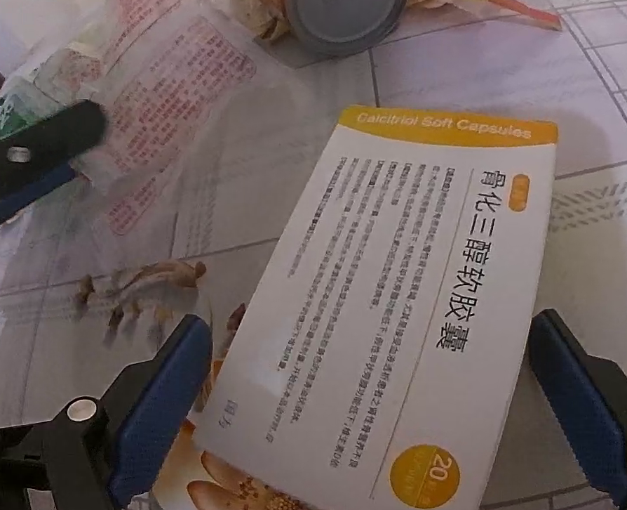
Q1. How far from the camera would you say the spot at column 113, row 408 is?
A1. Somewhere near 78 millimeters.

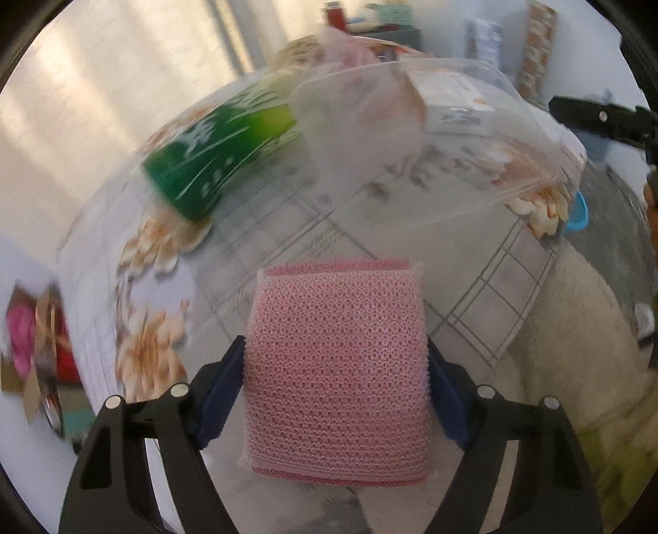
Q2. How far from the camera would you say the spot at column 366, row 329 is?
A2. Somewhere near 108 millimeters.

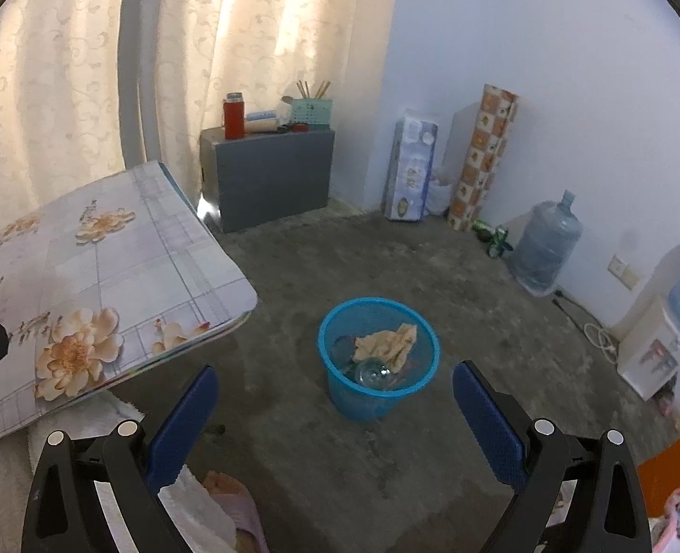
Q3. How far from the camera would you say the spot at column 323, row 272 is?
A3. Somewhere near 1064 millimeters.

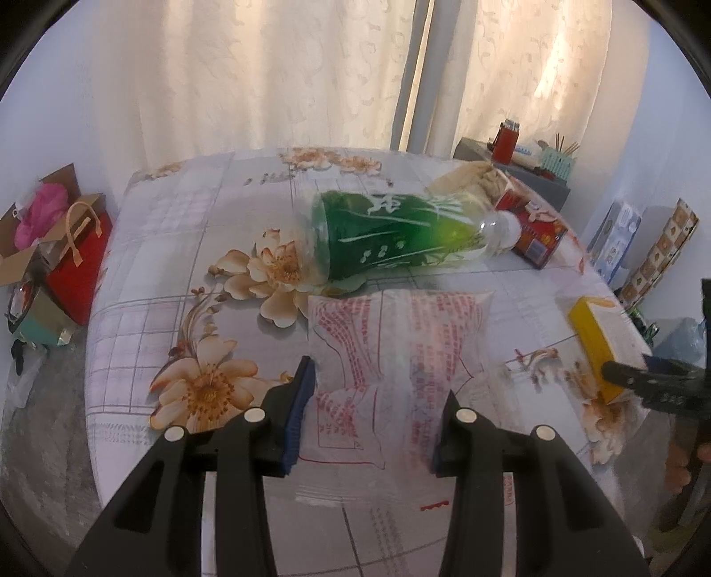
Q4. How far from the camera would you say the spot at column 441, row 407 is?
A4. Somewhere near 83 millimeters.

